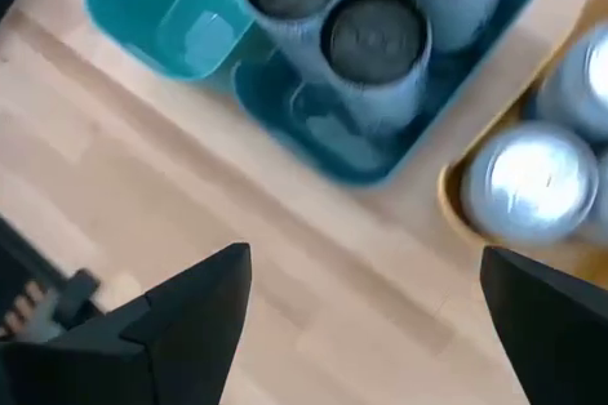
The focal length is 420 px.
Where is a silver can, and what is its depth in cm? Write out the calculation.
Pixel: (531, 177)
Endpoints: (473, 163), (591, 203)
Size in pixels = sqrt((591 - 473)^2 + (203 - 163)^2) = 125 px
Physical size: about 6.3 cm
Distance = focal length * physical size / size in pixels = 420 * 6.3 / 125 = 21.2 cm
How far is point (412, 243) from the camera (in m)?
0.349
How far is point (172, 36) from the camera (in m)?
0.408
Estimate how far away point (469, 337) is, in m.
0.334
